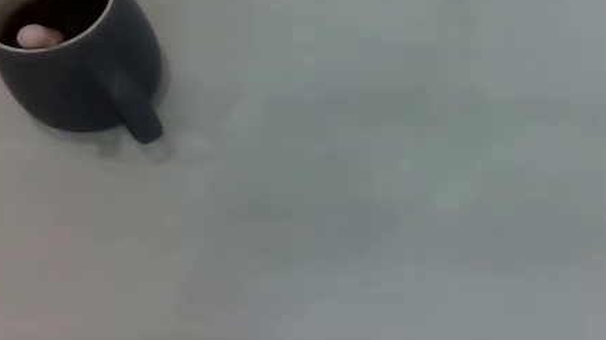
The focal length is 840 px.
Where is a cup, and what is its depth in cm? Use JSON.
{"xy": [93, 82], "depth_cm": 50.8}
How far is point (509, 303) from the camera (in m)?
0.496
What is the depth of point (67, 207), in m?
0.523
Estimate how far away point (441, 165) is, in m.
0.541
